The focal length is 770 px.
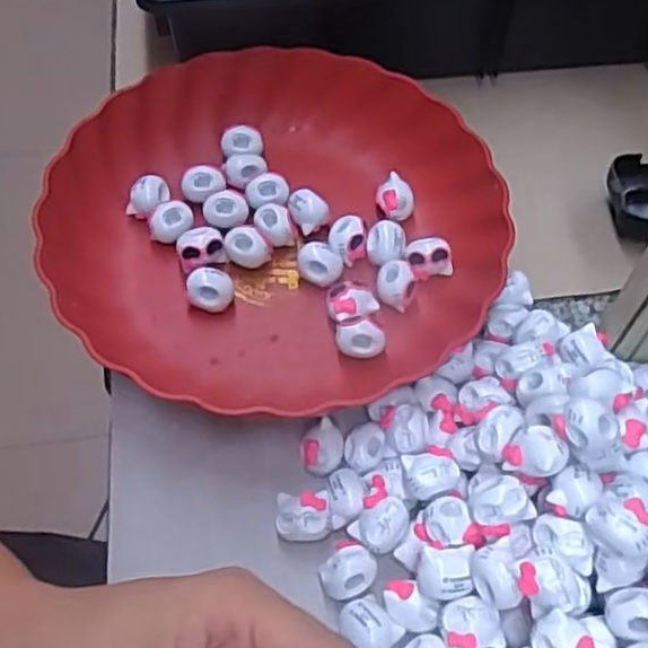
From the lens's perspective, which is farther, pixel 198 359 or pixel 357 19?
pixel 357 19

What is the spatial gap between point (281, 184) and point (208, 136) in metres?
0.059

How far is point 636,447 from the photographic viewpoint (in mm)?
342

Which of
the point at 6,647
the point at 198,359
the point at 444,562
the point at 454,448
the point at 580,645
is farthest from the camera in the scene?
the point at 198,359

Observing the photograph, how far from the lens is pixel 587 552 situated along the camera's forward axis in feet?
1.036

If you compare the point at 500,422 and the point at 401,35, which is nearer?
the point at 500,422

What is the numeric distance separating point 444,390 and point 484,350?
0.031 meters

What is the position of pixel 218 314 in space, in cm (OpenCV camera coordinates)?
(-5.8, -0.5, 42.5)

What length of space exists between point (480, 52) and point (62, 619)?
43.7cm

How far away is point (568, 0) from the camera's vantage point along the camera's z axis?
479 mm

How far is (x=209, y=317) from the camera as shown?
1.393ft

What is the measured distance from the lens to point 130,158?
1.483 feet

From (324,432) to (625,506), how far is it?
14.1cm

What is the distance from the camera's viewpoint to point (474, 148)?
0.439m

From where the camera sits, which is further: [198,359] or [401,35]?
[401,35]

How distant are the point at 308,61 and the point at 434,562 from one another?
304 mm

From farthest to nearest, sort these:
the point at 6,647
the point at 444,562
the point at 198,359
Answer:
the point at 198,359, the point at 444,562, the point at 6,647

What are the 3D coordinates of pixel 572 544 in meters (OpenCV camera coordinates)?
(0.101, 0.090, 0.316)

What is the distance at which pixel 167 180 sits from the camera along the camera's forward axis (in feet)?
1.514

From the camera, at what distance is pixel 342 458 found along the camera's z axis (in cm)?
37.7

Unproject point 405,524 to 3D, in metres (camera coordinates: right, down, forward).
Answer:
(0.037, 0.090, 0.350)

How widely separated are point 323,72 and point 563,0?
15.8 centimetres

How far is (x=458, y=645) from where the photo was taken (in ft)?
1.053
